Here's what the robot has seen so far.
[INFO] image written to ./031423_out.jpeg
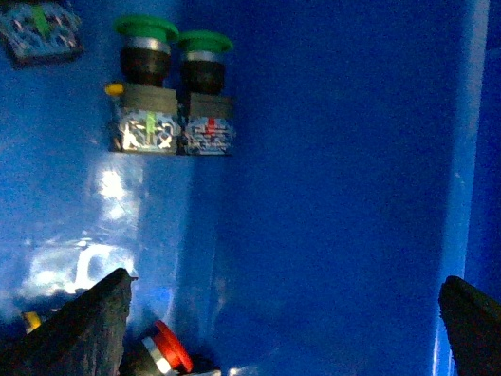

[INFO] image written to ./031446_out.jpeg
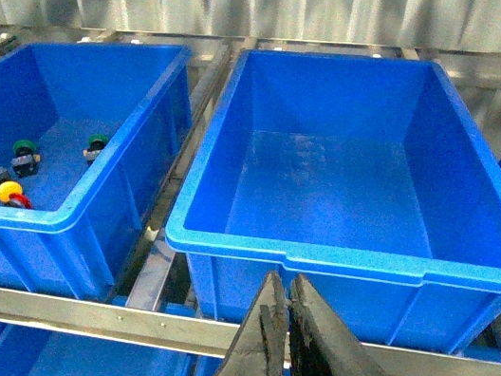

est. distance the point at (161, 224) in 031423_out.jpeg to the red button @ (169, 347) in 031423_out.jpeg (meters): 0.077
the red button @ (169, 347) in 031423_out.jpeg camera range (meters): 0.223
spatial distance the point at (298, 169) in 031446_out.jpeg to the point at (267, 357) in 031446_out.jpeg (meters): 0.664
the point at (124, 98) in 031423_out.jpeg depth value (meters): 0.204
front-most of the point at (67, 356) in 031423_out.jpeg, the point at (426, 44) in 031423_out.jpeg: point at (67, 356) in 031423_out.jpeg
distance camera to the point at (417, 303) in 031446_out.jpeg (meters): 0.370
